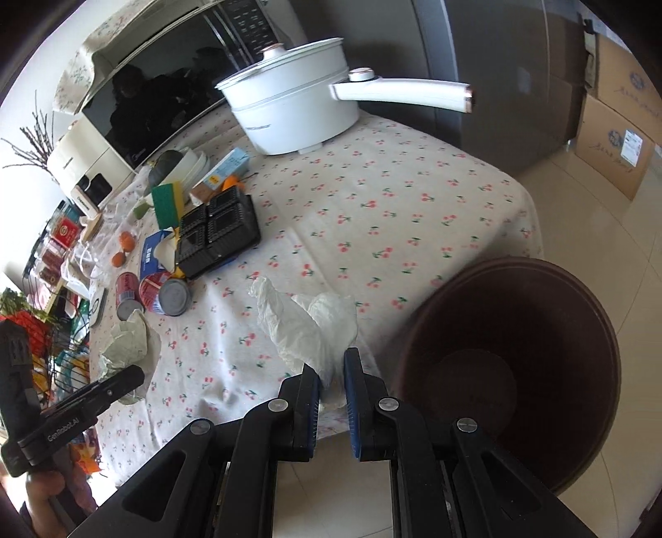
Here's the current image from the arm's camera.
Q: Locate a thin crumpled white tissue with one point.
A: x=308, y=326
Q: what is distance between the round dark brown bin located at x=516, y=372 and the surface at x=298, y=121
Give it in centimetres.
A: 58.9 centimetres
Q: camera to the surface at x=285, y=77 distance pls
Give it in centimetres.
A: 26.5 centimetres
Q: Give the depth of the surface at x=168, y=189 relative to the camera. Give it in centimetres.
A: 36.2 centimetres
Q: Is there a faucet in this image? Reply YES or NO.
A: NO
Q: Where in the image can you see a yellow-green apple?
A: not in frame
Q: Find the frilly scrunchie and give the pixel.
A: not found
